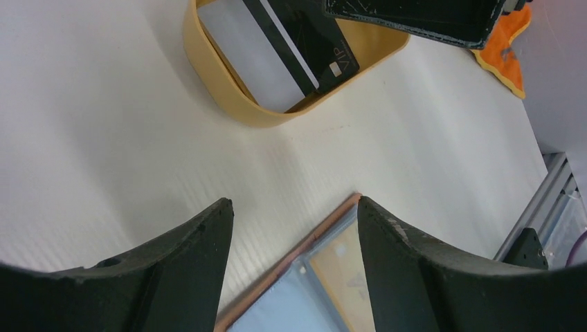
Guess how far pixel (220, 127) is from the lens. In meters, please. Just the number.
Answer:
0.203
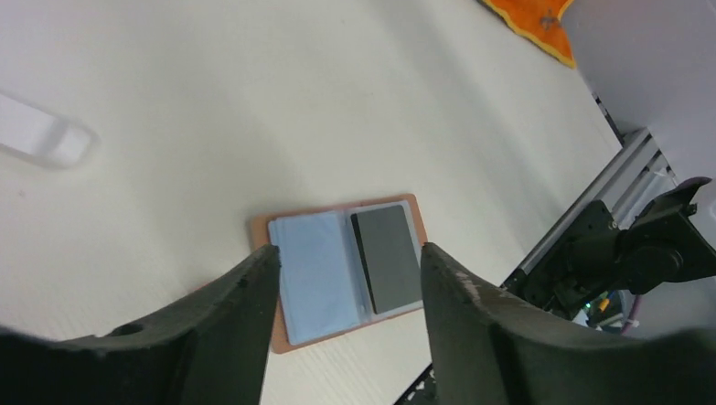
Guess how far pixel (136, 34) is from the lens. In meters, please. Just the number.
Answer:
0.299
